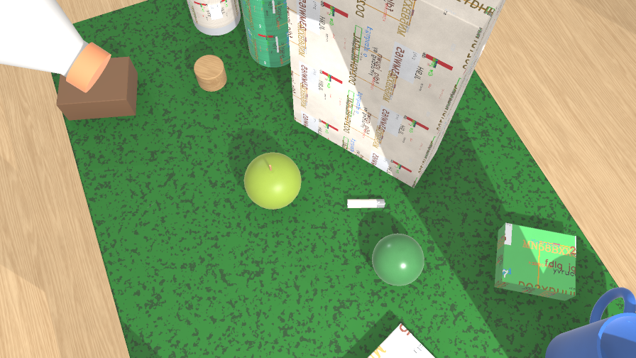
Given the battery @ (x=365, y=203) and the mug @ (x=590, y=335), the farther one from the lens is the battery.
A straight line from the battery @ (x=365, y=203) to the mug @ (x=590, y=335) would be 26.6 cm long.
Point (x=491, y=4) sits 39.4 cm from the camera.
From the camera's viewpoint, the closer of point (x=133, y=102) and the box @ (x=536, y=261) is the box @ (x=536, y=261).
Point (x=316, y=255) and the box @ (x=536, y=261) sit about 24.2 cm from each other.
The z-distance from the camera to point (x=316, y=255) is 61.6 cm.
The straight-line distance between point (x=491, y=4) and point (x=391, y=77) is 12.1 cm.
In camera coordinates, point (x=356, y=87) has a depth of 54.2 cm.
